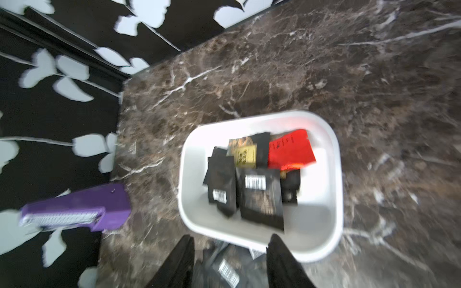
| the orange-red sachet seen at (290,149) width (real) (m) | 0.06 |
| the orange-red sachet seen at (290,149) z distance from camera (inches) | 9 |
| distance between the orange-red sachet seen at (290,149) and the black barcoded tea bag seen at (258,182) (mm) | 65 |
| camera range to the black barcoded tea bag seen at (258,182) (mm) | 243 |
